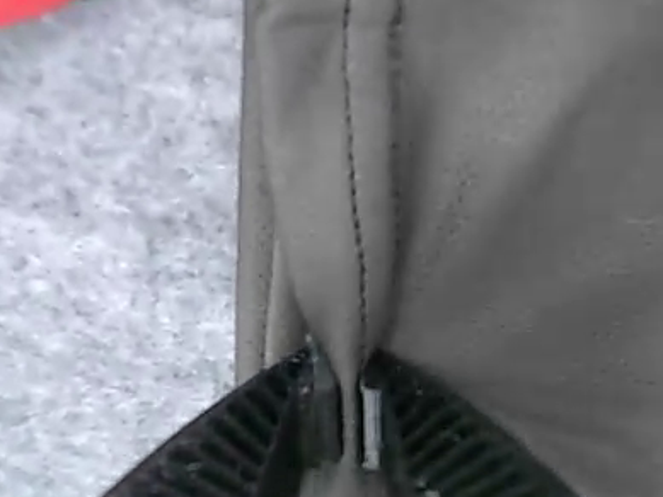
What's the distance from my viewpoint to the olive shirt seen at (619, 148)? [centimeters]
11.2 centimeters.

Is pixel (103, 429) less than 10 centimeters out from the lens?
No.

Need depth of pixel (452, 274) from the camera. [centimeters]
12.1 centimeters.

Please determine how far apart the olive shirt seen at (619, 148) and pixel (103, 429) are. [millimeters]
97 millimeters.

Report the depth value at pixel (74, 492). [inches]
5.6 inches.

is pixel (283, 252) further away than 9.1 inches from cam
No.

